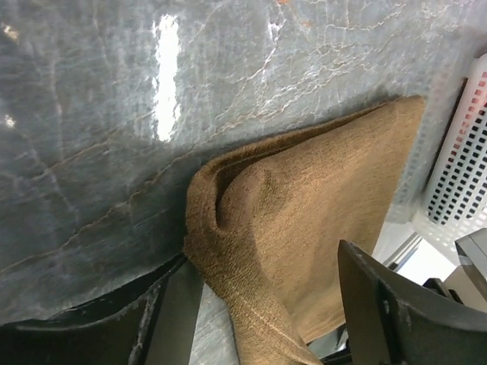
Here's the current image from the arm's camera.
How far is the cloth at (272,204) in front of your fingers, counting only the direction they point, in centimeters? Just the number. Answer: 2.1
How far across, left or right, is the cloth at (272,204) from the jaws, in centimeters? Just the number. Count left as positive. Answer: -0.1
